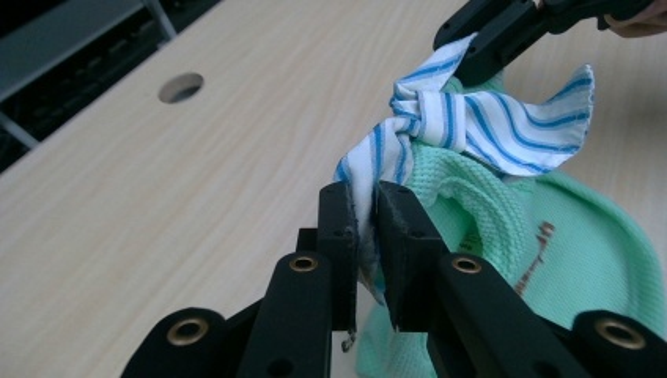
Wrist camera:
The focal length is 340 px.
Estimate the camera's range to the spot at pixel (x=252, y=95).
It's roughly 33.0 centimeters from the lens.
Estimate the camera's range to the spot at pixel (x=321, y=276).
It's roughly 6.6 centimeters from the lens.
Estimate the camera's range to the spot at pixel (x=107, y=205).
It's roughly 27.6 centimeters from the lens.
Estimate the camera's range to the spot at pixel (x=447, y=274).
It's roughly 6.6 centimeters from the lens.
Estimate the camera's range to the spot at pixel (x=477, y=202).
It's roughly 11.8 centimeters from the lens.
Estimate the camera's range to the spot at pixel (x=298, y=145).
It's roughly 28.2 centimeters from the lens.
